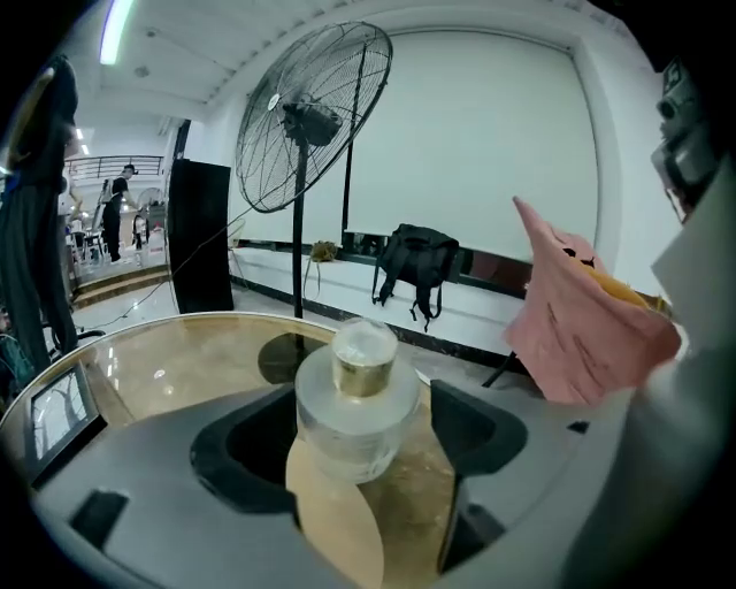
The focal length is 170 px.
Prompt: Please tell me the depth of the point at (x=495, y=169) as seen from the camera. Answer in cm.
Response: 79.8 cm.

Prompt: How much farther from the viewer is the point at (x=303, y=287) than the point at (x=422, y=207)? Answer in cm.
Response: 27.8 cm.

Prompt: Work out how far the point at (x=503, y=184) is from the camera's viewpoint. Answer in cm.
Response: 80.6 cm.

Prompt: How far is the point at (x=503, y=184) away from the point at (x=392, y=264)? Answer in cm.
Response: 87.4 cm.

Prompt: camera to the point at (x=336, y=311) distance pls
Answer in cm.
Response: 127.7 cm.

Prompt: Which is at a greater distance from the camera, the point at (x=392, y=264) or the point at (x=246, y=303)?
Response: The point at (x=246, y=303).

